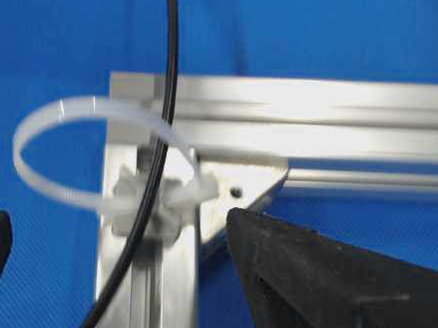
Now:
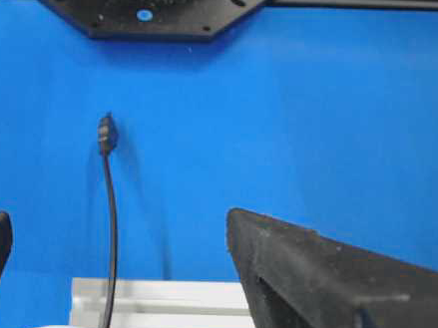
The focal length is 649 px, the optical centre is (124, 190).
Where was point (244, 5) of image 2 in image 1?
out of view
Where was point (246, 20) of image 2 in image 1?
out of view
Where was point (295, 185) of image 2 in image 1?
out of view
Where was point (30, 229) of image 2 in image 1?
[47, 27]
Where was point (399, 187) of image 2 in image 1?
out of view
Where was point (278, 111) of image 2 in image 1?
out of view
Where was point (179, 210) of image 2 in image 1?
[254, 5]
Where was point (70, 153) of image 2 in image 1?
out of view
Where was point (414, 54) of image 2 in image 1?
out of view
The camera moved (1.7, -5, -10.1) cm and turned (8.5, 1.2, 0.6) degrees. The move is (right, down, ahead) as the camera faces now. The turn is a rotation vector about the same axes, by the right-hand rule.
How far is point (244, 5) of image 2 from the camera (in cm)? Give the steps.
Same point in image 1: out of view, so can't triangulate
Estimated depth ≈ 49.2 cm
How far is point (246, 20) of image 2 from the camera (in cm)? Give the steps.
Same point in image 1: out of view, so can't triangulate
Estimated depth ≈ 49.6 cm
